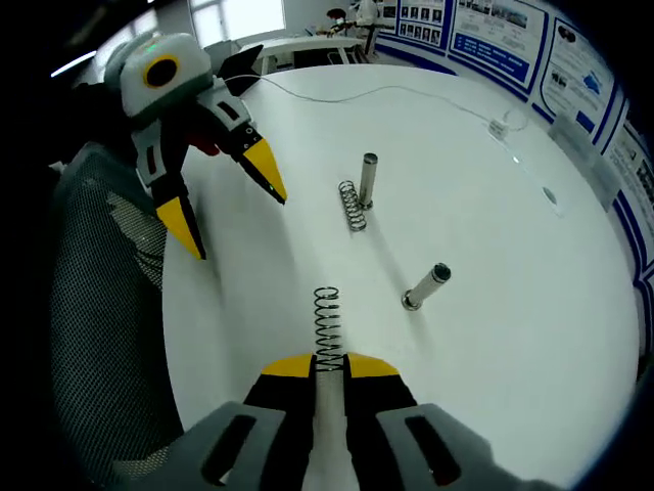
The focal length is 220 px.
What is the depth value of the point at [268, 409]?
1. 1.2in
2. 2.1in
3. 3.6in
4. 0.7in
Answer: 2
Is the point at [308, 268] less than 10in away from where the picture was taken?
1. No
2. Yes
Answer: 2
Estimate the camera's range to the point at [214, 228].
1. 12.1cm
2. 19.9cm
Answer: 2
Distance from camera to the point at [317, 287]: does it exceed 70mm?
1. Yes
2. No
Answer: 1
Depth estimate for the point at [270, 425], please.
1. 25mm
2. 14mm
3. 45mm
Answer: 3
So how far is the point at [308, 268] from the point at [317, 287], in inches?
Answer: 0.7in.
